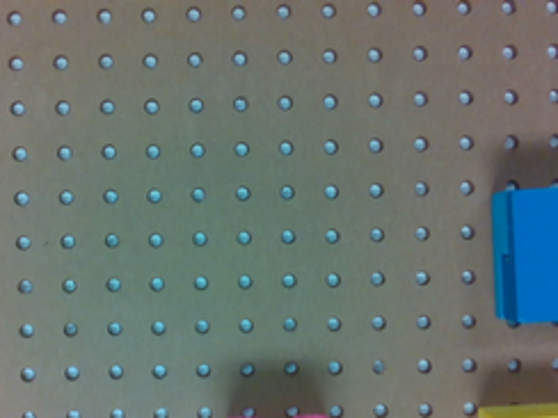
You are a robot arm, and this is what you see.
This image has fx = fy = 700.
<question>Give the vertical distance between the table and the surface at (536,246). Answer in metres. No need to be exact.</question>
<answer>0.03 meters</answer>
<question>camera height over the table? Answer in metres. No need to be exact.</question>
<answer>0.40 meters</answer>
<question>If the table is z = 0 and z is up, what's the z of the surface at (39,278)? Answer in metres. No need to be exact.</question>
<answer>0.00 meters</answer>
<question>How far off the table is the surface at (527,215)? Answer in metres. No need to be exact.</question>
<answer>0.03 meters</answer>
